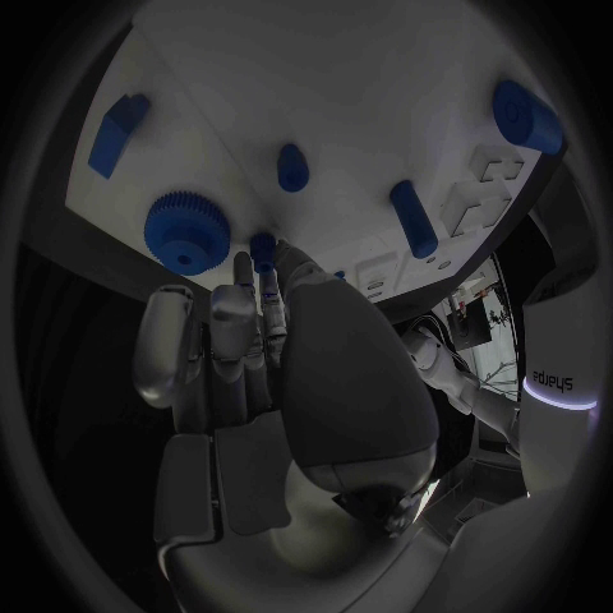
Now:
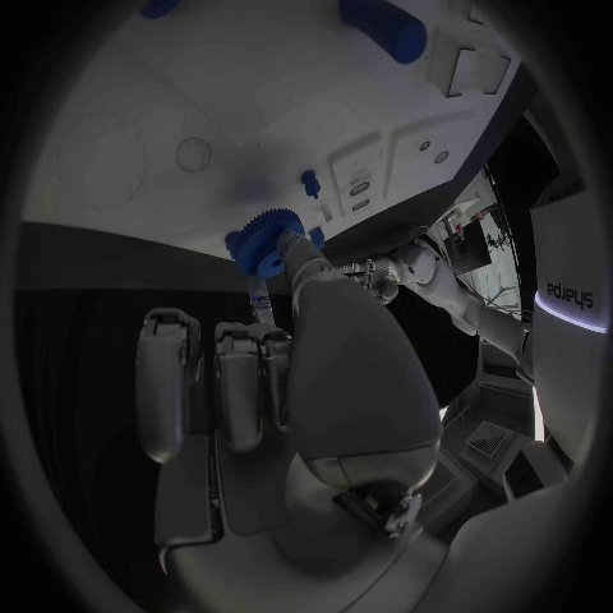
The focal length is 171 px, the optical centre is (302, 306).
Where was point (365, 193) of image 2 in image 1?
[379, 288]
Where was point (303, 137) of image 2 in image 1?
[342, 253]
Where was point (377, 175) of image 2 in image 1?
[390, 278]
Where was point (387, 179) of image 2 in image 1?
[398, 279]
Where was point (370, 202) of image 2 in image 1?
[383, 293]
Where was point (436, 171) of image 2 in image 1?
[439, 273]
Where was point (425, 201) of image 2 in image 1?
[430, 290]
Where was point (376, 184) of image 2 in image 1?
[388, 283]
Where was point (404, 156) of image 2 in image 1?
[413, 266]
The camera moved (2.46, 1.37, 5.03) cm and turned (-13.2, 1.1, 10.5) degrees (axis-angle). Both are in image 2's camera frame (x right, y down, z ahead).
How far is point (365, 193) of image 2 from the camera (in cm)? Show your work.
In image 1: (379, 288)
Lens distortion: too large to triangulate
Depth ≈ 18.7 cm
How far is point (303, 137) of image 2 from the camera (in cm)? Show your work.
In image 1: (342, 253)
Lens distortion: too large to triangulate
Depth ≈ 10.3 cm
